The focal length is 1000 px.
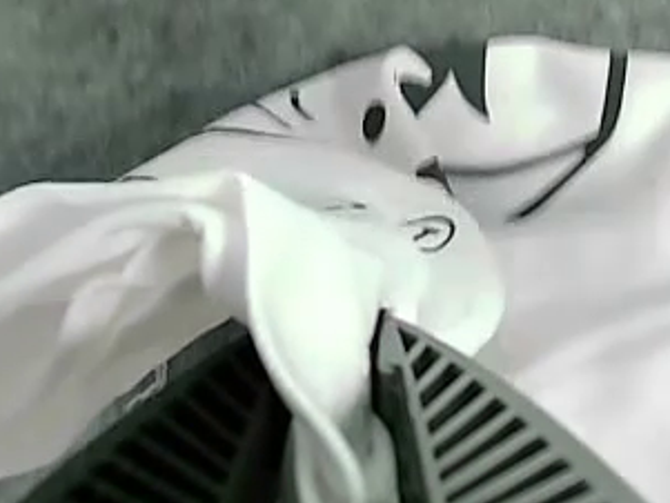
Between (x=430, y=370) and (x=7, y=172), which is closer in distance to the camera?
(x=430, y=370)

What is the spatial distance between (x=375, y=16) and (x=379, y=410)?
184 mm

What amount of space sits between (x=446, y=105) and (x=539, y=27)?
42mm

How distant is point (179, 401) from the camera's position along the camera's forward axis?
11.1cm

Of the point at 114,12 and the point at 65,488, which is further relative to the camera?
the point at 114,12

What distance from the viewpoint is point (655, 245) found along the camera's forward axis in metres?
0.25

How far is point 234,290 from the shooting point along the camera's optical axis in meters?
0.13

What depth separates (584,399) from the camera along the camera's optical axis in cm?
23.4

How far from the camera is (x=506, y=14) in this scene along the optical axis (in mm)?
281

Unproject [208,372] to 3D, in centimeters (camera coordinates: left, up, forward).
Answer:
(1.5, -1.4, 11.8)

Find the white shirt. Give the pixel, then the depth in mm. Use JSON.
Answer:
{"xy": [619, 323], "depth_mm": 241}

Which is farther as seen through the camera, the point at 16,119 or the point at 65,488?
the point at 16,119

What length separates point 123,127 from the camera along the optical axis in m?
0.28

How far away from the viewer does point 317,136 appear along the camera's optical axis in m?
0.26

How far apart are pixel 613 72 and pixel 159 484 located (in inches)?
7.83

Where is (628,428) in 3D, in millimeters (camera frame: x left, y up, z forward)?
(-67, -40, 231)

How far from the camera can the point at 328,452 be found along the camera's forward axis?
11.6 cm

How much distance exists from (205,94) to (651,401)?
143 mm
